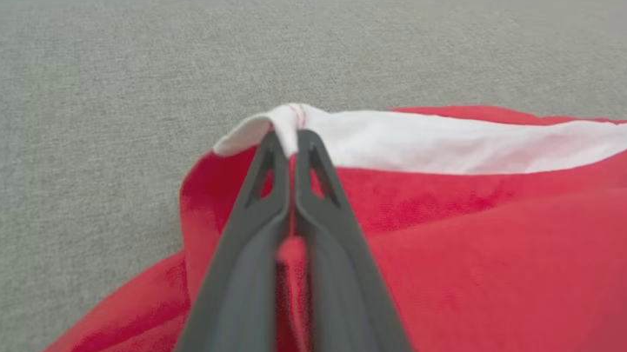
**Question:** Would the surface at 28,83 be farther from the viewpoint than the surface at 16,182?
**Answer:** Yes

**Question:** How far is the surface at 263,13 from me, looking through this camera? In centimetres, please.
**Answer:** Roughly 27.4 cm

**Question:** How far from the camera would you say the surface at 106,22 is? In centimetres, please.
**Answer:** Roughly 23.8 cm

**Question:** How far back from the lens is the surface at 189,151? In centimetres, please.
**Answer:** Roughly 18.8 cm

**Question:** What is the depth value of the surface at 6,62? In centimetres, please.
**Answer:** Roughly 20.2 cm

